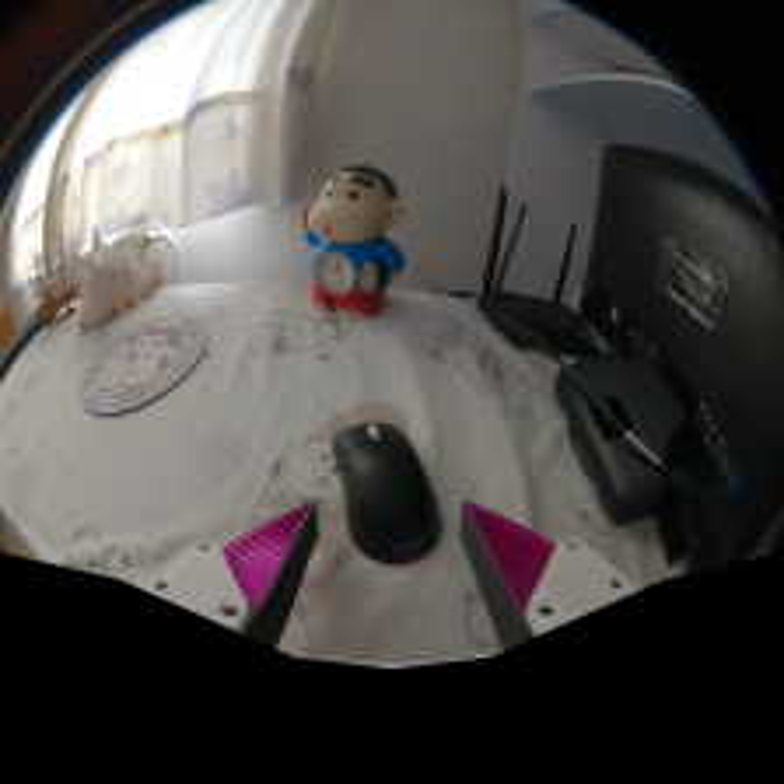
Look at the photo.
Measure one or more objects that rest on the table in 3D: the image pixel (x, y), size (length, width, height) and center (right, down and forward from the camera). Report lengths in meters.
black computer mouse: [393, 516]; [0.114, 0.063, 0.032]; [-0.006, 0.073, 0.222] m

